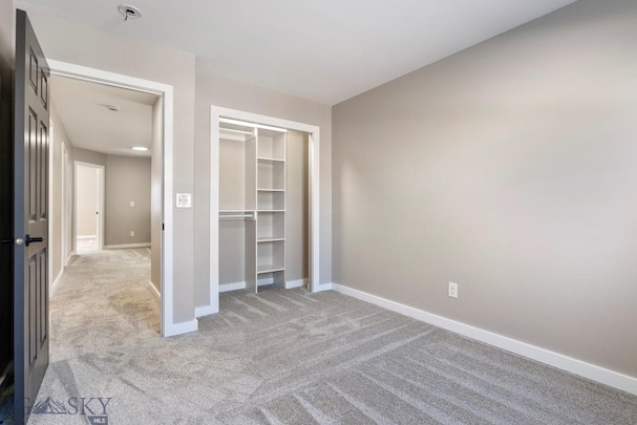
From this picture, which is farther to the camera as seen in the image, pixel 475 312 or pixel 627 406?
pixel 475 312

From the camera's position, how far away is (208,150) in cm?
320

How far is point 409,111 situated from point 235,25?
1.81 meters

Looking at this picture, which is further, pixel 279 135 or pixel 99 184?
pixel 99 184

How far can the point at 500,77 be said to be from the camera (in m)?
2.45

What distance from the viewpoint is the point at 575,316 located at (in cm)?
209

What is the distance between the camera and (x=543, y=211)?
222 centimetres

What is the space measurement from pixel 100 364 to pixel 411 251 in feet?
9.04

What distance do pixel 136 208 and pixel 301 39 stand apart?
25.5 ft

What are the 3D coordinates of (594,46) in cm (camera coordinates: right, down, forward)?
(179, -108, 199)

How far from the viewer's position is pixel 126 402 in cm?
177

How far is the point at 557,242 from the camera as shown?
2.16 meters

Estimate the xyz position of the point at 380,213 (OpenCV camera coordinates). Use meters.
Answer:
(0.70, 0.01, 3.51)

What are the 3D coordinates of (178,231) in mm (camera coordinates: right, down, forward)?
(-1233, 165, 2738)

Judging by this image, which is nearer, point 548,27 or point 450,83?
point 548,27

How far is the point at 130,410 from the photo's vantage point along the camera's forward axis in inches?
66.8

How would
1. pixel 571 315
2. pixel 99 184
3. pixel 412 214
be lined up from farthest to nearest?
pixel 99 184 → pixel 412 214 → pixel 571 315

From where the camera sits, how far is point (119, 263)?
600 centimetres

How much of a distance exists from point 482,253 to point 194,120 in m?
2.91

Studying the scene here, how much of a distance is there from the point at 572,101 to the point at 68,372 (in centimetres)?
386

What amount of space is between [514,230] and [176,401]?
2.58 m

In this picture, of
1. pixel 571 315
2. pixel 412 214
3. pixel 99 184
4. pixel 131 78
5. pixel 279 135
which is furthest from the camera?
pixel 99 184

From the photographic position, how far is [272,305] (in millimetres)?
3493
